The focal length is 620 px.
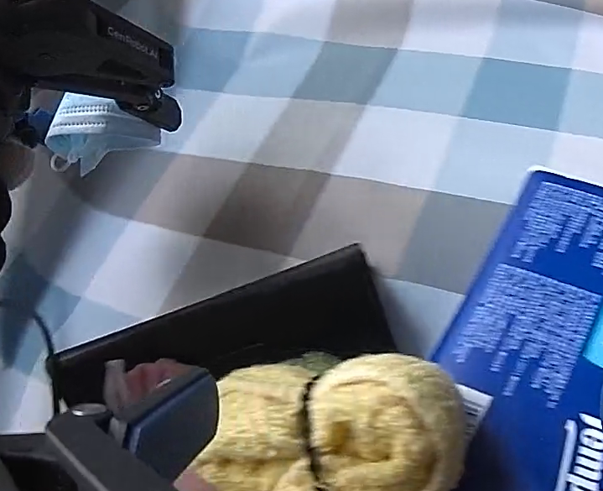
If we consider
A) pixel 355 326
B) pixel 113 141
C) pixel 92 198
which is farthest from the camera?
pixel 92 198

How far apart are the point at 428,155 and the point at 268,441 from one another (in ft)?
0.754

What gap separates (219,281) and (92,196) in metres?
0.133

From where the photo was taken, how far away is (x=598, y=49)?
1.229 feet

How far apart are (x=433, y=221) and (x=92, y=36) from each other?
0.653ft

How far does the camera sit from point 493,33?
40.9 centimetres

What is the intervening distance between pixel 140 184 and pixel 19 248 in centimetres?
9.6

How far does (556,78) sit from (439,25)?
0.099 meters

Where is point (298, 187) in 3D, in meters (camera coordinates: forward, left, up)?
(0.375, 0.002, 0.034)

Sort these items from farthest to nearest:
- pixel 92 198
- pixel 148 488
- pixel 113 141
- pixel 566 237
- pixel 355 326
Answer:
pixel 92 198, pixel 113 141, pixel 355 326, pixel 566 237, pixel 148 488

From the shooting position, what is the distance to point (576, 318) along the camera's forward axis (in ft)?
0.695

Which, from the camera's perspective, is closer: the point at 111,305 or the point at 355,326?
the point at 355,326

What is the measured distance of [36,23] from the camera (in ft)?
0.679

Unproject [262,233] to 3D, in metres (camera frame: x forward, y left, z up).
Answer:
(0.361, 0.022, 0.007)

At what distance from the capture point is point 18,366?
0.352 m

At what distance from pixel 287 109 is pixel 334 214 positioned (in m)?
0.105

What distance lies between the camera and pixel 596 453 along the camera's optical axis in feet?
0.594

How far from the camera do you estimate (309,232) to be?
0.352 m

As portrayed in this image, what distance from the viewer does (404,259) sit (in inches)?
12.67

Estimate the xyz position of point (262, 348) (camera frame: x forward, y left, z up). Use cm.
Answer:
(27.0, 1.7, -4.5)

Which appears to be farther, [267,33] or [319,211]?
[267,33]

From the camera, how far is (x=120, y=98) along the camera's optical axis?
0.266 m

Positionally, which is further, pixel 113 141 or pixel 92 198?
pixel 92 198
